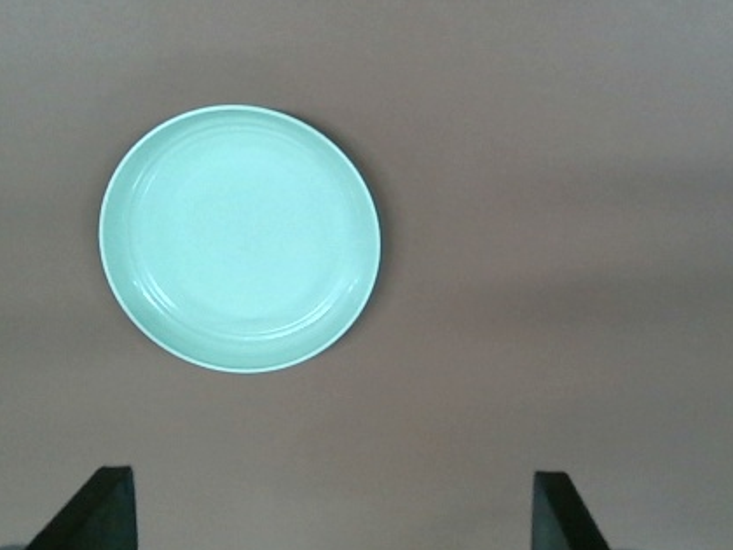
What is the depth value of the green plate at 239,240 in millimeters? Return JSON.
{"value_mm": 504}
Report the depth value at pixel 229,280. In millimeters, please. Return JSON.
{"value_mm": 514}
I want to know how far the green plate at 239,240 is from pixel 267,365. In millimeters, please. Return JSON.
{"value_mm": 98}
